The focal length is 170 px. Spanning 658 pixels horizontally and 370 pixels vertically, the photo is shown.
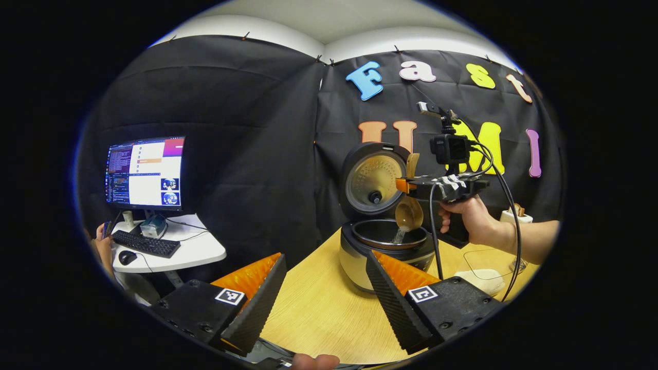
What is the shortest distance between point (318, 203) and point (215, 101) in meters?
0.870

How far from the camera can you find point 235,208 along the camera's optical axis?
29.49 inches

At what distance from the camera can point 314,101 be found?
932 mm

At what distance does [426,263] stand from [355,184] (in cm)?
28.8

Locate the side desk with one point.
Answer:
(193, 249)

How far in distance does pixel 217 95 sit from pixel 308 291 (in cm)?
95.1

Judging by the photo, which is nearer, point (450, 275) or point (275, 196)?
point (450, 275)

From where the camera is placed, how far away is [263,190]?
2.671 feet

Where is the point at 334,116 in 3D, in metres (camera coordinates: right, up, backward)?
(0.040, 0.492, -0.906)

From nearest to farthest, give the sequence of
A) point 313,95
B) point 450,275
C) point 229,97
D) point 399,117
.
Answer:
point 450,275 < point 229,97 < point 399,117 < point 313,95

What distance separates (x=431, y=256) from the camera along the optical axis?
26.1 cm

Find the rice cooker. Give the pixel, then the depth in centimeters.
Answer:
[383, 241], 29.9 centimeters

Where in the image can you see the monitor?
(145, 172)

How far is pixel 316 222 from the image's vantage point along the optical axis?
993 millimetres

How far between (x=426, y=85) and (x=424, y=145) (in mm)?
410

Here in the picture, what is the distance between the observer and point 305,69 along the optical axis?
833 mm

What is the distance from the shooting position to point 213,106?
21.07 inches

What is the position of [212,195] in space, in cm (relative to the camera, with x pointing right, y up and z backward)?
(-59.0, -4.4, -67.6)

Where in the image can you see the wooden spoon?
(409, 211)

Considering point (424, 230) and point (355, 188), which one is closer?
point (424, 230)

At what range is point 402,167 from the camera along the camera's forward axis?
409 millimetres
